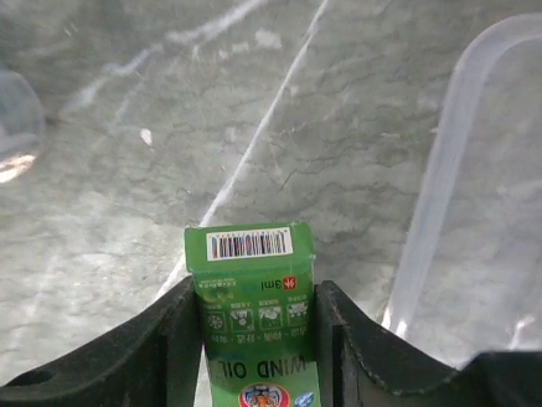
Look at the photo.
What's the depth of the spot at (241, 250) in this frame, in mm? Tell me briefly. The spot at (241, 250) is at a depth of 125 mm.
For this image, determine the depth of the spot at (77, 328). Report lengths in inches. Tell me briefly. The spot at (77, 328) sits 7.8 in from the camera.
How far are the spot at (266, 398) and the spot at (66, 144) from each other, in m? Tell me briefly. The distance separating the spot at (266, 398) and the spot at (66, 144) is roughly 0.114 m.
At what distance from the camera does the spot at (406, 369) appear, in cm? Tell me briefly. The spot at (406, 369) lies at roughly 7.5 cm from the camera.
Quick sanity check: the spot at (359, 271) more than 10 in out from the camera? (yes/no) no
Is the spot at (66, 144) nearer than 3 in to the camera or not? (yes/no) no
